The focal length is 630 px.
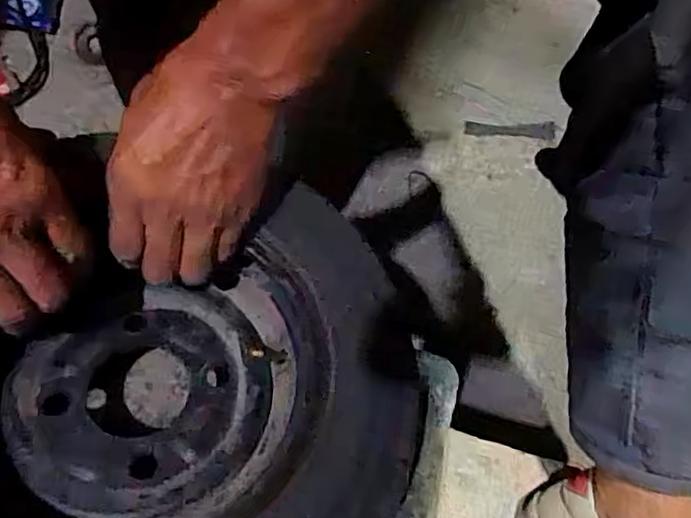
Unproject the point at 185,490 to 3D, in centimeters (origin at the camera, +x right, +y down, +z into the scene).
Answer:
(-9.3, 13.4, 36.3)

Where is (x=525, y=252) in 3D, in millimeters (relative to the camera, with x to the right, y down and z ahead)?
(297, -11, 1038)

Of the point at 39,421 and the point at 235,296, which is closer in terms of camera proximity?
the point at 39,421

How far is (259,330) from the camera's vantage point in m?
0.424

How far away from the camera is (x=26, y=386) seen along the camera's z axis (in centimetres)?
39.0

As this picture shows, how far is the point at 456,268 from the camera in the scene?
1.027 m

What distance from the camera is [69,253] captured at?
348 millimetres

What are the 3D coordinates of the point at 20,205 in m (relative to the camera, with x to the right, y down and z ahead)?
(-0.162, -0.027, 0.312)

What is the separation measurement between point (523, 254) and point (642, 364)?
2.142ft

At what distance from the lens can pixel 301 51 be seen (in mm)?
312

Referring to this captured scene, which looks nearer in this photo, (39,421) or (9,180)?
(9,180)

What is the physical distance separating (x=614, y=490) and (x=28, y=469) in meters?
0.400

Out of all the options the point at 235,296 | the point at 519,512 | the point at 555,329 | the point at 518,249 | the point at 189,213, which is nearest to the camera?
the point at 189,213

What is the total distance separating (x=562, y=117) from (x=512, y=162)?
12.9cm

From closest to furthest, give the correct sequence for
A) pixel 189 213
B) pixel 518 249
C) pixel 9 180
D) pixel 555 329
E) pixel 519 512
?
1. pixel 9 180
2. pixel 189 213
3. pixel 519 512
4. pixel 555 329
5. pixel 518 249

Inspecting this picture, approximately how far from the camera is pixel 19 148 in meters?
0.312

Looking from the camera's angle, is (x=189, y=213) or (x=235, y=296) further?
(x=235, y=296)

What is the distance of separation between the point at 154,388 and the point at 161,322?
51 millimetres

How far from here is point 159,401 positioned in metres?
0.438

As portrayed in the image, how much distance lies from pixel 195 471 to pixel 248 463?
1.23 inches

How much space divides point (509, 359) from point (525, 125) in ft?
1.562

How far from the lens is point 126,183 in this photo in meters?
0.346

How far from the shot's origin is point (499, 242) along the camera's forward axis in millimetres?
1082
